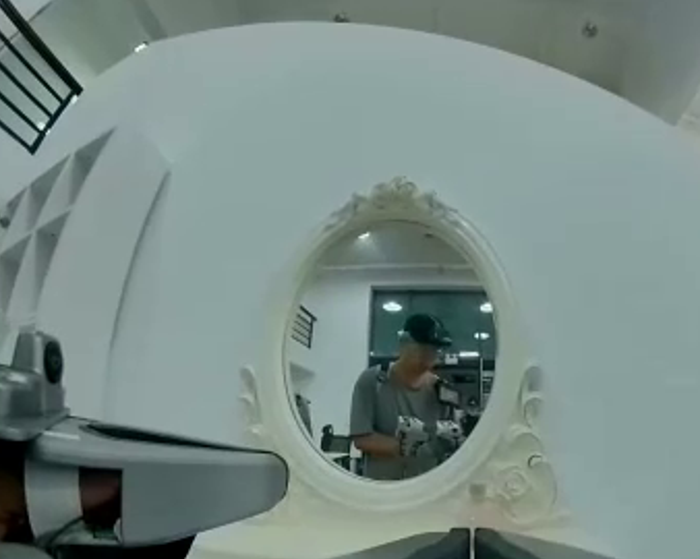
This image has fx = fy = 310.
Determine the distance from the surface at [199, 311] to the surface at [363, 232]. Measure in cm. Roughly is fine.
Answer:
approx. 43 centimetres
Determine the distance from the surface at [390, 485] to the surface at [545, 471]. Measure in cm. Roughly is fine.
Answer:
approx. 30 centimetres
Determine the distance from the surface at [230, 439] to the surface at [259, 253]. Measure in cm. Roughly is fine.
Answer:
approx. 42 centimetres
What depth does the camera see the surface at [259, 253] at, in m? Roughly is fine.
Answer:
approx. 0.81 metres
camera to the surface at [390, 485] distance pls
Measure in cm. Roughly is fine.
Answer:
approx. 50 centimetres
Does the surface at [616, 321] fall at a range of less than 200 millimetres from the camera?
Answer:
no
